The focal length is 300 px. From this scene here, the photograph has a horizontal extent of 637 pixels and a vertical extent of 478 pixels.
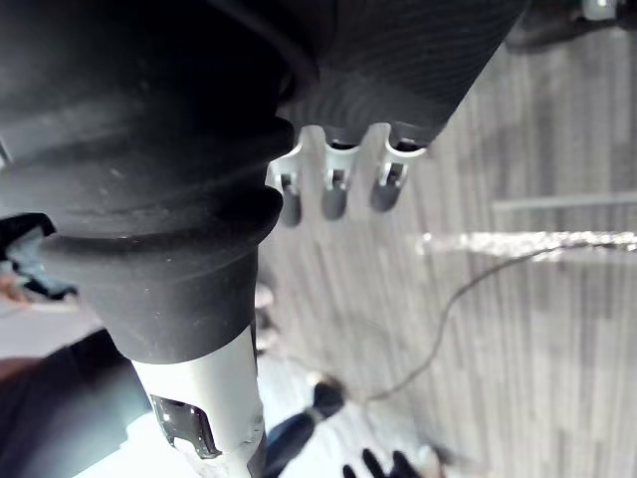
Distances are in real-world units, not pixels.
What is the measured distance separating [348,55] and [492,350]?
0.872 m

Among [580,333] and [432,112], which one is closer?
[432,112]

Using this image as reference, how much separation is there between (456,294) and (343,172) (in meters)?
0.746

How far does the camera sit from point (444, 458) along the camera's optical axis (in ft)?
3.468

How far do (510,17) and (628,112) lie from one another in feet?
1.952

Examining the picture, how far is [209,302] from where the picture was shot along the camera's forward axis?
2.84 inches

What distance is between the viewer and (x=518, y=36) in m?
0.495

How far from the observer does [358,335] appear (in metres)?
1.167

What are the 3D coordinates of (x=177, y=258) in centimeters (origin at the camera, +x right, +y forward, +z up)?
(-2.6, 5.9, -0.1)

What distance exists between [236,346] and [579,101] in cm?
65.6

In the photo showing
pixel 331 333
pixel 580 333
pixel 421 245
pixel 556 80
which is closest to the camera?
pixel 556 80

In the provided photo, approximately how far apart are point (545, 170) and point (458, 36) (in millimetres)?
636

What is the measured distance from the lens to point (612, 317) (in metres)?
0.557

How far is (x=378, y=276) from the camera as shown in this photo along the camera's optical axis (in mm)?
971

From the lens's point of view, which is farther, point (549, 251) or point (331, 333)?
point (331, 333)

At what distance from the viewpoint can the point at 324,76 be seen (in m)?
0.074

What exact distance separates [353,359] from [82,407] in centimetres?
97.0

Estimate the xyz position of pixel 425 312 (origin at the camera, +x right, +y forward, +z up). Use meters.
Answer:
(0.338, 0.878, -0.171)

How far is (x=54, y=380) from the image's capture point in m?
0.940

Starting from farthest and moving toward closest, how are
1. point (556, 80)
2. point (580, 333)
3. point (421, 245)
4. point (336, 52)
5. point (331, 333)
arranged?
point (331, 333)
point (421, 245)
point (580, 333)
point (556, 80)
point (336, 52)

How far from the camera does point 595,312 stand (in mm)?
574

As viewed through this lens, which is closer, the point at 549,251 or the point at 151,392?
the point at 151,392

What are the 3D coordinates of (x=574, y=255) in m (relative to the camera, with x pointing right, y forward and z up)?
(0.509, 0.574, -0.003)
